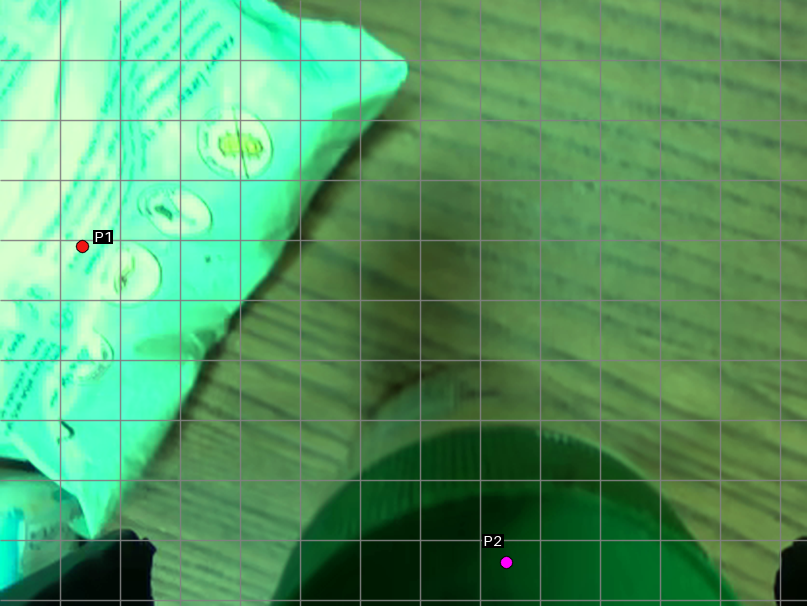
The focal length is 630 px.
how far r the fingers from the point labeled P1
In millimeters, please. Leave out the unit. 99
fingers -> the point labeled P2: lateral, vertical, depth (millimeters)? right 3 / up 20 / back 19
